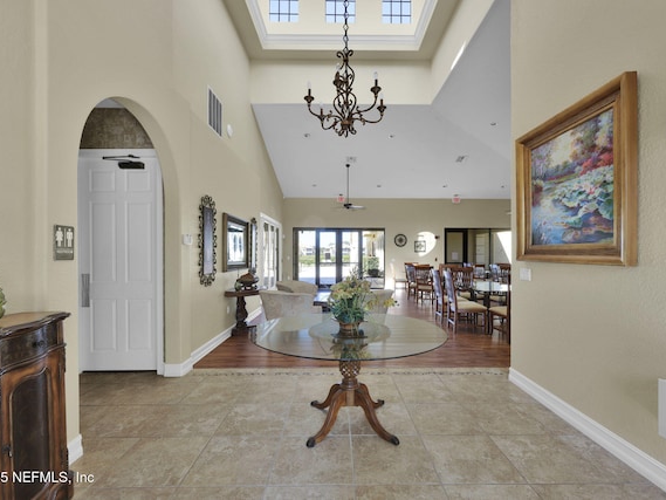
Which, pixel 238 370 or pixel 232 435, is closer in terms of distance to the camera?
pixel 232 435

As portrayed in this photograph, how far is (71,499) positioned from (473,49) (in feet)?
19.9

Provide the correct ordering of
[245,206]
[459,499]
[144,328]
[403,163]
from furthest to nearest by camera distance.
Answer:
[403,163]
[245,206]
[144,328]
[459,499]

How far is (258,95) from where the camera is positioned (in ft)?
21.3

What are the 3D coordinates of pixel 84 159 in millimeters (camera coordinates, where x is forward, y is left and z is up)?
(3401, 2552, 927)

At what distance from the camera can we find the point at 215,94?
184 inches

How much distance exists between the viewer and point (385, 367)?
145 inches

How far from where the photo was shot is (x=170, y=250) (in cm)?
346

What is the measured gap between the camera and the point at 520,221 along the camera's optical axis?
3036 millimetres

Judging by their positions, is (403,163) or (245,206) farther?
(403,163)

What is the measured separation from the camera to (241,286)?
506cm

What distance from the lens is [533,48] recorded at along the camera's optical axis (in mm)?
2905

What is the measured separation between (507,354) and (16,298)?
15.5 ft

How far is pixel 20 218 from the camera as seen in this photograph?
183 centimetres

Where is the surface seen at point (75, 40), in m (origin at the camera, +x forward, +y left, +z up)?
(2.16, 1.68, 1.37)

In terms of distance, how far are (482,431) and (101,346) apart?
3.74m

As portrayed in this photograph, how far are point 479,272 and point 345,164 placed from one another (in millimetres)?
4489

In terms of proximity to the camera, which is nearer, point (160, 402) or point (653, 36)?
point (653, 36)

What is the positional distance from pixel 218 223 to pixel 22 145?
9.15 ft

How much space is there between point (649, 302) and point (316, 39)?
619 centimetres

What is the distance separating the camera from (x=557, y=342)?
261cm

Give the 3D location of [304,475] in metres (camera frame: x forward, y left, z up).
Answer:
(1.92, 0.16, -1.33)

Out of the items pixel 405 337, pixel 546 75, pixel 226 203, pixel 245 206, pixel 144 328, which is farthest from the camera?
pixel 245 206
